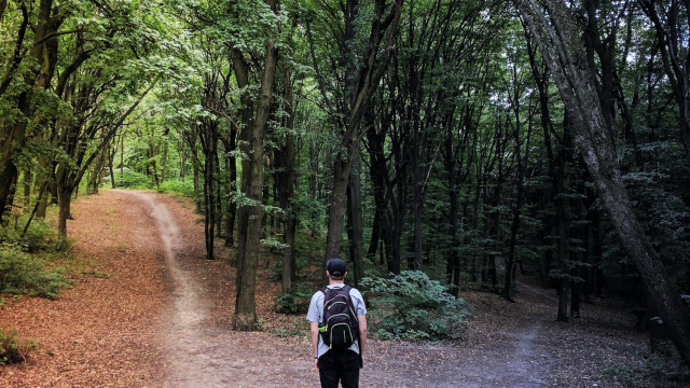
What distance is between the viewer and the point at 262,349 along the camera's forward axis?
26.0ft

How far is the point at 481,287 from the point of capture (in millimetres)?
26625

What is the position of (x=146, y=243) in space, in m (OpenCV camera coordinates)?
(-10.97, 2.71, 20.77)

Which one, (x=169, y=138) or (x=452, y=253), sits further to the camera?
(x=169, y=138)

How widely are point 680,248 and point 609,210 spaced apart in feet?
27.2

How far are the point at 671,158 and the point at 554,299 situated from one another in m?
15.6

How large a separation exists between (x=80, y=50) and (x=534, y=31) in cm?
1336

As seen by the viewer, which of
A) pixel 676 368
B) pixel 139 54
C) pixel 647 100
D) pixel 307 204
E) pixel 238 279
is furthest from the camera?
pixel 647 100

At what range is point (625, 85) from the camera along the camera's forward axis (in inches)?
642

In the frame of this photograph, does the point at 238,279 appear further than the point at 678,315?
Yes

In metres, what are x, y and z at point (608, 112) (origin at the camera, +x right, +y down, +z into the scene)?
(8.22, -2.54, 11.73)

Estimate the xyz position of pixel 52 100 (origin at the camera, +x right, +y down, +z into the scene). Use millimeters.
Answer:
(-7575, -2413, 9742)

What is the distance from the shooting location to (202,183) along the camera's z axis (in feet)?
103

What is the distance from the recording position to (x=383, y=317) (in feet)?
35.0

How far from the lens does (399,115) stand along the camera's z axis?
51.1 ft

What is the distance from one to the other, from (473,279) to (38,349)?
24.8 m

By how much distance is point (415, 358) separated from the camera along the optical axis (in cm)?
816

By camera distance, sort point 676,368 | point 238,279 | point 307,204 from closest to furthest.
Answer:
point 676,368
point 238,279
point 307,204

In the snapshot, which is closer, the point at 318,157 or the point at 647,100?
the point at 647,100

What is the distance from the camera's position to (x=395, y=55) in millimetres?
13703

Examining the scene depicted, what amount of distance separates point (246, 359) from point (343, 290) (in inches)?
186

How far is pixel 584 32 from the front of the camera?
40.2ft

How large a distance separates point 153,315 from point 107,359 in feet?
14.8
